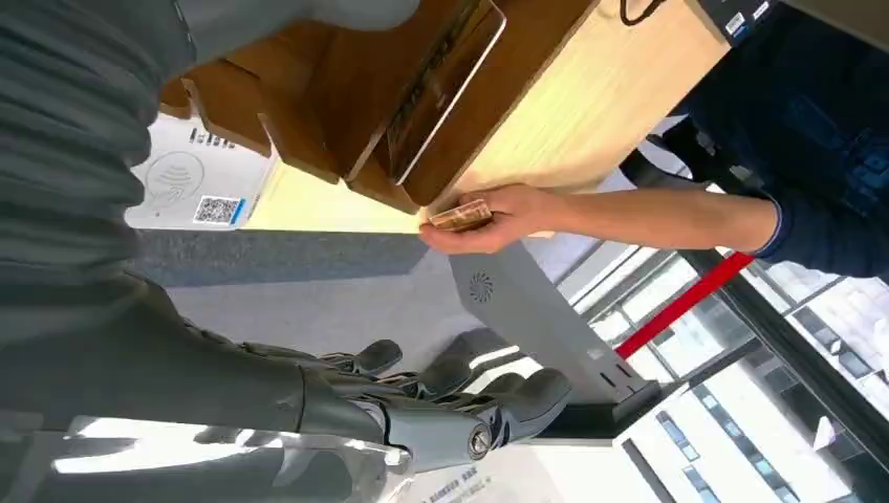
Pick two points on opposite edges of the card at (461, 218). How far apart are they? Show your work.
Actual span ~ 5.5 cm
Edges: (436, 227), (490, 210)
Apparent span = sqrt((490 - 436)**2 + (227 - 210)**2) = 57 px
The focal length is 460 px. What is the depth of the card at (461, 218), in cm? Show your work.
Depth = focal length * actual span / apparent span = 460 * 5.5 / 57 = 44.4 cm
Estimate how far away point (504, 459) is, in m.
3.17
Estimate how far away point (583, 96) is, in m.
0.41
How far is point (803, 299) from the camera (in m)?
3.18
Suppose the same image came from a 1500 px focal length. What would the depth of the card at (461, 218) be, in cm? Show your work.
Depth = focal length * actual span / apparent span = 1500 * 5.5 / 57 = 144.7 cm
